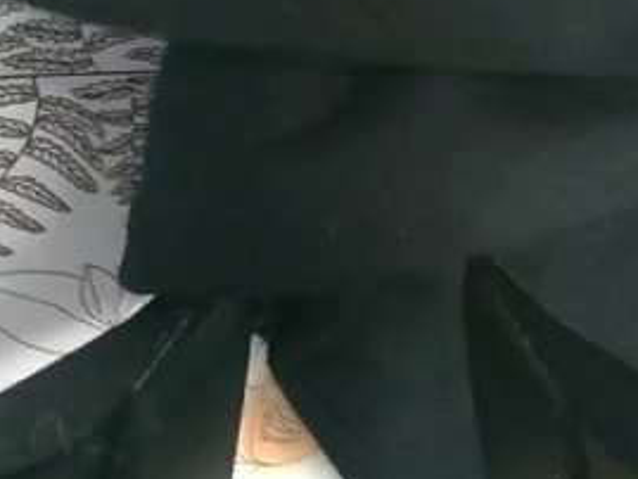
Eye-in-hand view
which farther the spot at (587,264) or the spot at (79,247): The spot at (587,264)
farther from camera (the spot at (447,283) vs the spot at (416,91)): The spot at (447,283)
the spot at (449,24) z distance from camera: 129 mm
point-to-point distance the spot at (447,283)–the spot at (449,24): 52 mm
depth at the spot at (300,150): 135 mm
